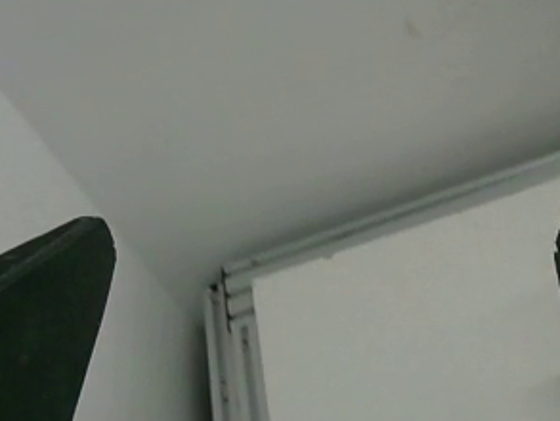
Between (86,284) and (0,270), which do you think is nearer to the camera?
(0,270)

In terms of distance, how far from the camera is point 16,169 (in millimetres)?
673

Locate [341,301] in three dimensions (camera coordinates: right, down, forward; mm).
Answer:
(64, 93, 779)

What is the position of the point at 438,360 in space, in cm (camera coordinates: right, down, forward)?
(15.0, 14.1, 70.4)

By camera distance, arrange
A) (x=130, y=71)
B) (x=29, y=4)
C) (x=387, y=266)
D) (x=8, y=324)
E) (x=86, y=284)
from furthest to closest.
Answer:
(x=387, y=266)
(x=130, y=71)
(x=29, y=4)
(x=86, y=284)
(x=8, y=324)

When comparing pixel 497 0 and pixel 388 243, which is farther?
pixel 388 243

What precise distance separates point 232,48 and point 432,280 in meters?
0.30

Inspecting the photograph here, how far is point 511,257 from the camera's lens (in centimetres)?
74.2

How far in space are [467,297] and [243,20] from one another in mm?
343

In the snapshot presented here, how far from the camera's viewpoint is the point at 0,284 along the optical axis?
0.370 feet

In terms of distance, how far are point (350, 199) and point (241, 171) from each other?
0.447ft

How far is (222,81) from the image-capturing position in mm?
720

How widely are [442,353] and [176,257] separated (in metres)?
0.34

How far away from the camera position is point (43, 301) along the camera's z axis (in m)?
0.13

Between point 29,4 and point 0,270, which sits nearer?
point 0,270

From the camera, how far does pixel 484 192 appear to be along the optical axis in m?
0.82

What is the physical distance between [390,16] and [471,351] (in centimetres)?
32.4

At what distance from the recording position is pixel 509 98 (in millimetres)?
780

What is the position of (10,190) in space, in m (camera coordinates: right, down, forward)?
(-0.224, -0.018, 0.651)

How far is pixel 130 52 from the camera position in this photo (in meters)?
0.69

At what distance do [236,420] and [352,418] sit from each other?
13.2 centimetres

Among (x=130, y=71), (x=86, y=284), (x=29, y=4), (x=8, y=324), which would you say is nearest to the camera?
(x=8, y=324)

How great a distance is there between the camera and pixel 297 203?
33.61 inches
